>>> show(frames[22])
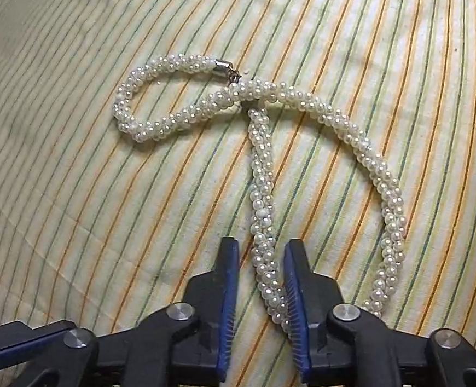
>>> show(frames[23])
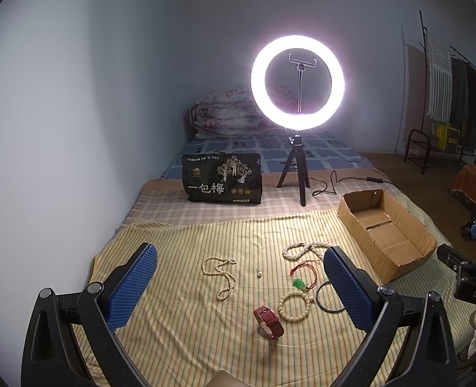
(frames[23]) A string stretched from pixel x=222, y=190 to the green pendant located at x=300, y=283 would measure 34.4 centimeters.
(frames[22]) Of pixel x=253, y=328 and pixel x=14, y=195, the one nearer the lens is pixel x=253, y=328.
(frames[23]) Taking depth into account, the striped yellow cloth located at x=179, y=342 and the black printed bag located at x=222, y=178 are 43.7 centimeters apart.
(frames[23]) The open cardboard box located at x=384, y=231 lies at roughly 42.1 centimeters from the camera.
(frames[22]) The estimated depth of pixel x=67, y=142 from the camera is 15.5 centimeters.
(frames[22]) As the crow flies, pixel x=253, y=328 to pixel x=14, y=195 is 14.0 centimeters.
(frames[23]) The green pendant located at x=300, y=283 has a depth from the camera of 34.4 centimeters.
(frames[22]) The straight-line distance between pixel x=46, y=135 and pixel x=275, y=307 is 14.4 centimeters.
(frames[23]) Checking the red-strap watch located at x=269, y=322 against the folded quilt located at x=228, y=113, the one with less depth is the red-strap watch.
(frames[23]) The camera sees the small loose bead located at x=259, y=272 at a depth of 38.2 centimeters.
